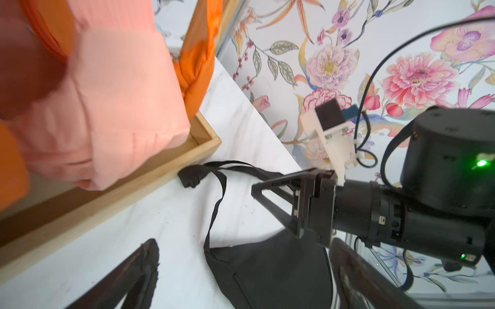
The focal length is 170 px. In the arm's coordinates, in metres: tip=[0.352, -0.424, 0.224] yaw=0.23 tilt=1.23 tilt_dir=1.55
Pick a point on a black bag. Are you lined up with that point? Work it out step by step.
Black bag: at (274, 273)
Where the gripper would land if lowered vertically: (156, 279)
Error right in the image: about 0.192 m
Error up in the image: about 0.015 m
Image right, in the arm's axes = (cos(yaw), sin(yaw)) = (cos(0.23), sin(0.23)) = (0.974, 0.228)
Image up, in the arm's axes = (-sin(yaw), cos(yaw)) = (-0.228, 0.974)
Move = error right * image right + error up * image up = 0.192 * (0.974, 0.228) + 0.015 * (-0.228, 0.974) = (0.184, 0.058) m
Target = tip + move = (0.352, -0.424) + (0.184, 0.058) = (0.536, -0.366) m
Length of the move = sqrt(0.184^2 + 0.058^2) = 0.193 m
Lined up (within 0.02 m)? 0.193 >= 0.02, so no
